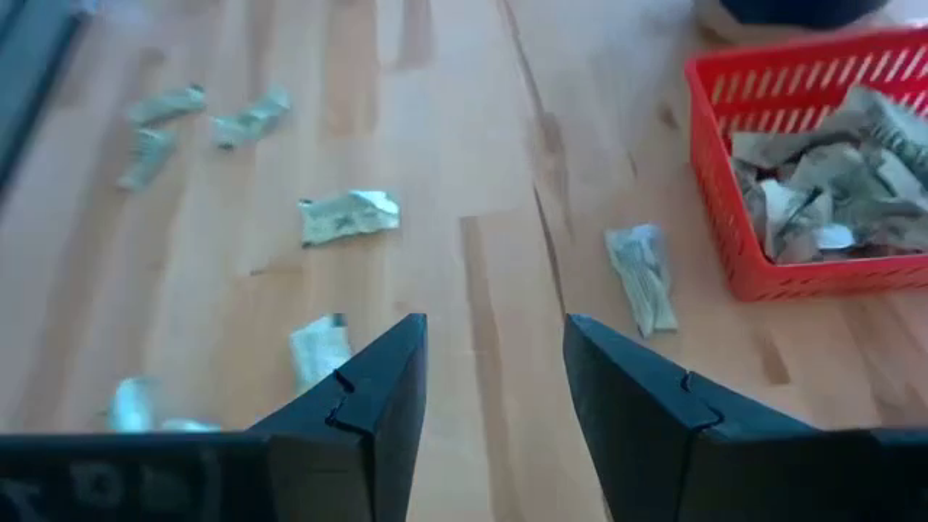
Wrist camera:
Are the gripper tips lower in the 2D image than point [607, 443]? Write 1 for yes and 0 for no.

0

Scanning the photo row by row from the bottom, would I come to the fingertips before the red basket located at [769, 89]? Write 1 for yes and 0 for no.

1

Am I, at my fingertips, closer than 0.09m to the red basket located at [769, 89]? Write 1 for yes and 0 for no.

0

